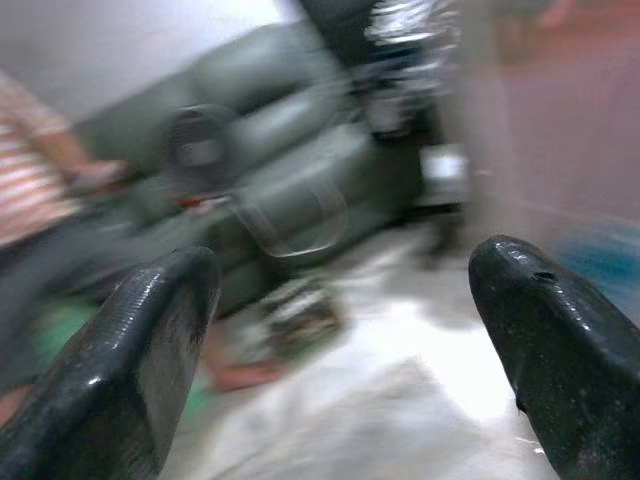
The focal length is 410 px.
measured depth of the point at column 530, row 351:
0.076 metres
the point at column 414, row 458 vs the point at column 561, row 384 farther:
the point at column 414, row 458
the point at column 530, row 351 ↔ the point at column 561, row 384 distance:
0.009 metres
direct distance the point at column 86, row 337–the point at column 439, row 453:
0.971 metres
estimated 3D distance, the point at column 414, row 458 to the point at column 416, row 357:
0.277 metres
the point at column 567, row 310 vs the point at column 439, row 453 farther:
the point at column 439, row 453
farther one between the point at column 416, row 357 and the point at column 86, row 337:
the point at column 416, row 357
